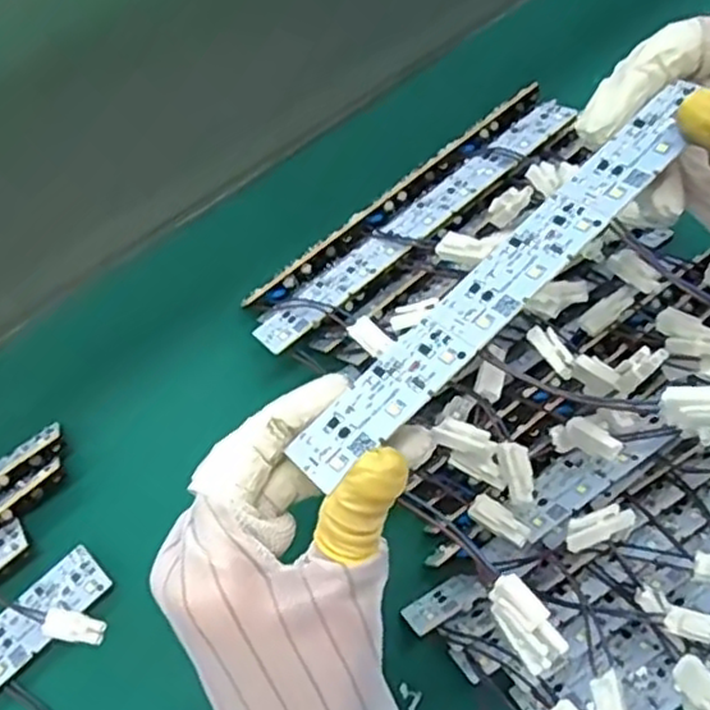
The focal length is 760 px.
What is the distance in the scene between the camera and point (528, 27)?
0.586 metres

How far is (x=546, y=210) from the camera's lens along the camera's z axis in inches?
10.25

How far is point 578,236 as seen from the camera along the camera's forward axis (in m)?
0.250

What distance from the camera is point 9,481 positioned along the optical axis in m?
0.345

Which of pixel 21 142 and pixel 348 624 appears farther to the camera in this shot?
pixel 21 142

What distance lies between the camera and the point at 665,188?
10.75 inches

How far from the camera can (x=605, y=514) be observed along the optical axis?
27.9 cm

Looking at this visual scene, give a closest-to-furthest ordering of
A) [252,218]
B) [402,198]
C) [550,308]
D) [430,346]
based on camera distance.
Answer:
[430,346] → [550,308] → [402,198] → [252,218]

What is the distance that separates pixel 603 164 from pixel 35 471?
0.270 metres

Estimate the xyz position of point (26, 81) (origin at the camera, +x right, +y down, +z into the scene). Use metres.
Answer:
(-0.214, -0.178, 0.496)

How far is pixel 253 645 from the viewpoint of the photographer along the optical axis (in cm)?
21.9

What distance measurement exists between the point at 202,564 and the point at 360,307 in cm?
18.2

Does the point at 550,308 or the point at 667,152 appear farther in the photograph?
the point at 550,308

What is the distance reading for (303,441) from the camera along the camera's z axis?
0.783ft

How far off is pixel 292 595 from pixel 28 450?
0.589ft

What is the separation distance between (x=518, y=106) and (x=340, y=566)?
0.921 ft

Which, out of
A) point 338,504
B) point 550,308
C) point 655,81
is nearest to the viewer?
point 338,504

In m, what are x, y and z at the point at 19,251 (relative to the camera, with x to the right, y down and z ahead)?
(-0.230, -0.071, 0.523)

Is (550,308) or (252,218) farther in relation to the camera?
(252,218)

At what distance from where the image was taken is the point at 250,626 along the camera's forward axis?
0.218 m

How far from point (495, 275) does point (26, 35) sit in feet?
1.292

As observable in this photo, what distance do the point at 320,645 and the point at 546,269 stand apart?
0.136m

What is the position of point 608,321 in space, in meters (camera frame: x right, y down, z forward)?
(0.114, -0.015, 0.345)
